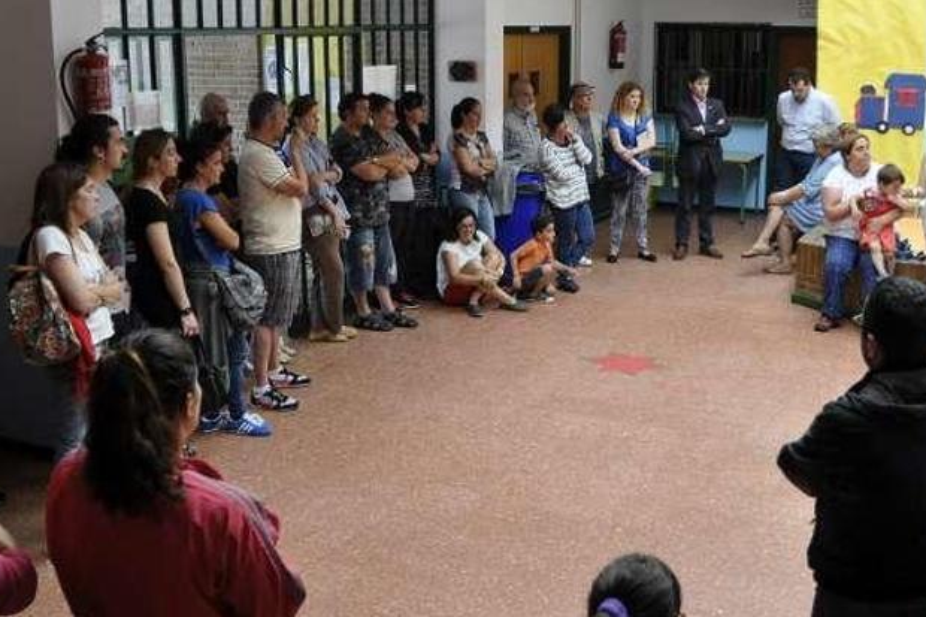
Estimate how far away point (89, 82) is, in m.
4.680
